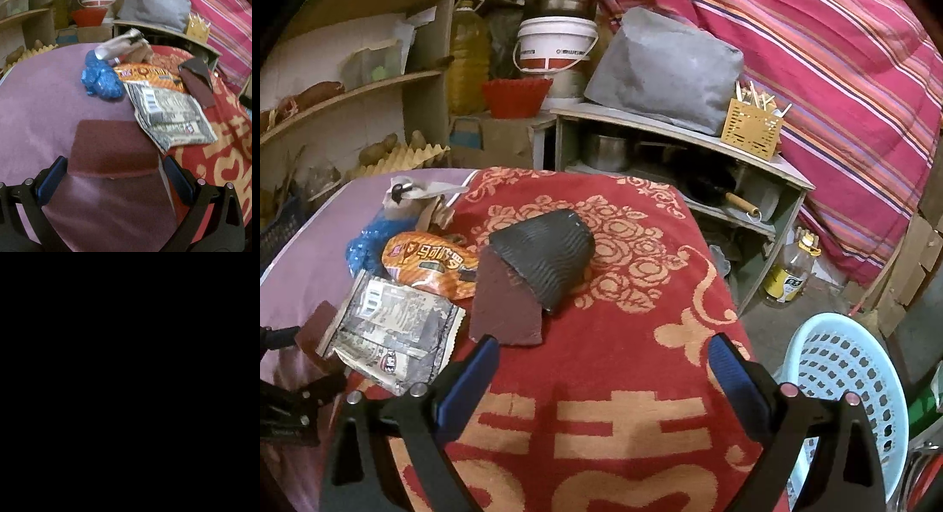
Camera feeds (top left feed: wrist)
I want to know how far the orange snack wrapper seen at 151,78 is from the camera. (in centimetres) 17.3
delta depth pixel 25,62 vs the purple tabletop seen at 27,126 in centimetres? 11.7
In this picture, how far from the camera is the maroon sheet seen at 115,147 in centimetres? 11.0
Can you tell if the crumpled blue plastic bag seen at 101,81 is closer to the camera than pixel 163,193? No
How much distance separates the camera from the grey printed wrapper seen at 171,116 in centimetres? 13.6
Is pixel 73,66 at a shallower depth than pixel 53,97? No
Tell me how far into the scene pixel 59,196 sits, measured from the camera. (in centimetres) 8.6
